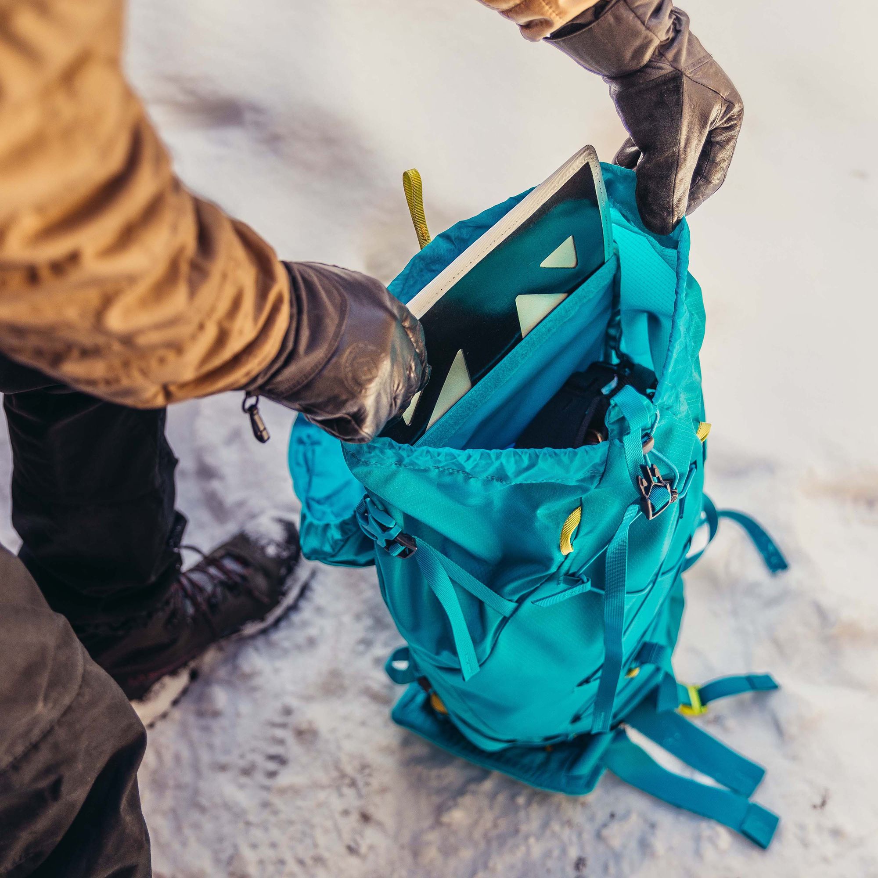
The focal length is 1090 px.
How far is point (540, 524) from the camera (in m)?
0.83
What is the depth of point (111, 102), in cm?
57.8
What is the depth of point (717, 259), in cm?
127.3
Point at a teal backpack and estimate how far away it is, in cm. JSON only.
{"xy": [553, 544], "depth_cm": 84.1}
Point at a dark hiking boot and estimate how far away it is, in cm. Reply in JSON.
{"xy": [203, 614], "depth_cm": 116.1}
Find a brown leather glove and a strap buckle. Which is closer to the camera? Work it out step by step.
Brown leather glove: at (344, 352), depth ≈ 71.9 cm
Strap buckle: at (384, 529), depth ≈ 82.7 cm
Depths: 71.9 < 82.7
Closer: brown leather glove
